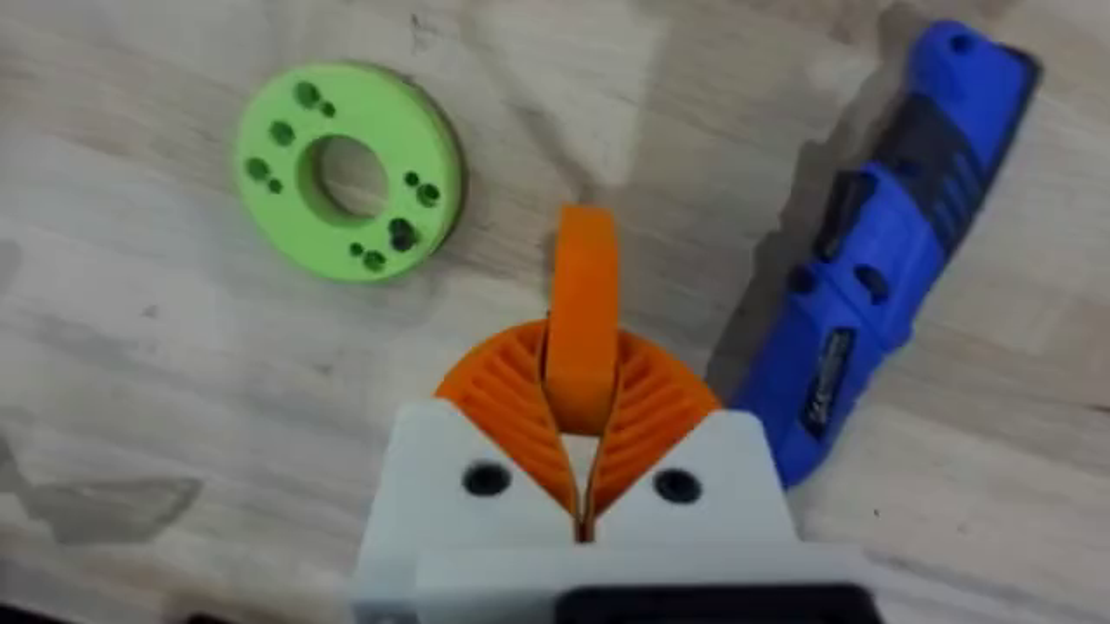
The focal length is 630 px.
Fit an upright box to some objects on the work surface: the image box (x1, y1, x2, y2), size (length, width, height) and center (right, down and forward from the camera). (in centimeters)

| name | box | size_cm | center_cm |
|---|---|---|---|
| blue cordless screwdriver | [732, 21, 1041, 487] | [18.0, 4.5, 4.2] | [11.9, -1.8, 25.4] |
| green plastic ring | [234, 64, 463, 283] | [8.9, 8.5, 2.4] | [-8.3, -5.6, 26.2] |

